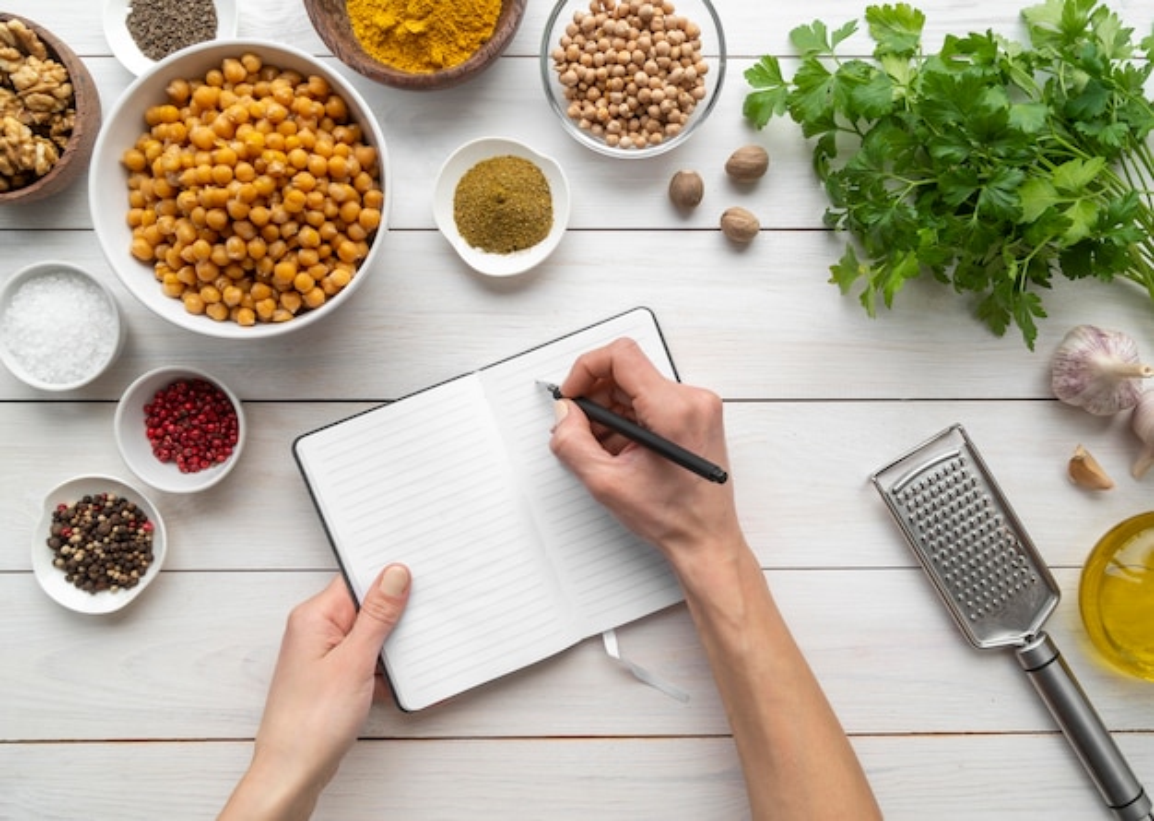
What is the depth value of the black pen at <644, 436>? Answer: 69.9 centimetres.
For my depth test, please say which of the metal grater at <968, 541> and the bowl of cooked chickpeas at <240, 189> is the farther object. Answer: The metal grater.
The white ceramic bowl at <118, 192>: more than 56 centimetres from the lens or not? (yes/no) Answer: Yes.
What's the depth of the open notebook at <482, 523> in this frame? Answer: 77.9 centimetres.
